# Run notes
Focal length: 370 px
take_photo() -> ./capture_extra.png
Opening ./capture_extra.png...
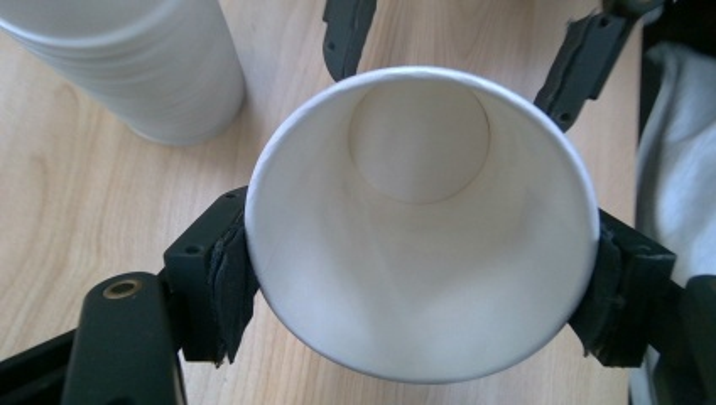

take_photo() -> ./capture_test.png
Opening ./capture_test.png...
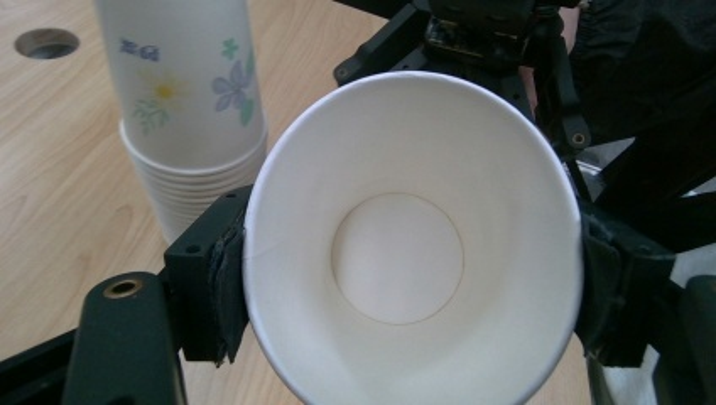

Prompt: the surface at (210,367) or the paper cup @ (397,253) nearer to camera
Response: the paper cup @ (397,253)

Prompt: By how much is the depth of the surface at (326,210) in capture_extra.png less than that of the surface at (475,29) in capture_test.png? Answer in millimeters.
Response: 76mm

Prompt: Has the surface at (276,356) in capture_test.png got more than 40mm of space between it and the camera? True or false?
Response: true

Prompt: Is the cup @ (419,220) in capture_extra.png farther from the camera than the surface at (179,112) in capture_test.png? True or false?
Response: false

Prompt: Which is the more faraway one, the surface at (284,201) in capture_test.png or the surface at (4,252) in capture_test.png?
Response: the surface at (4,252) in capture_test.png

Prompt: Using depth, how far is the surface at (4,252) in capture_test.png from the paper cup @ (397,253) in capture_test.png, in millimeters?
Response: 258mm

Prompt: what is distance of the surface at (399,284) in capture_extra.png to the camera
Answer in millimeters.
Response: 102mm

